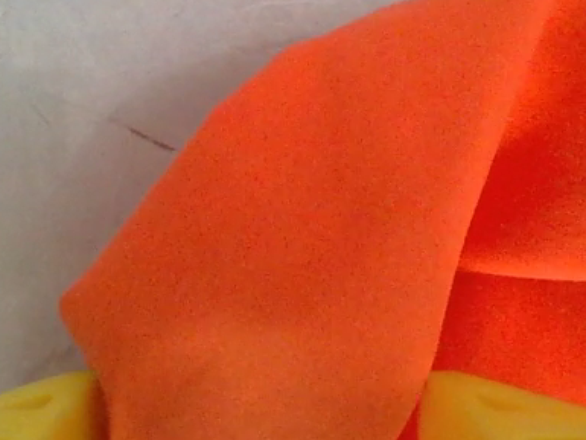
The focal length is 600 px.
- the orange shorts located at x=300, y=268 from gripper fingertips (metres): 0.026
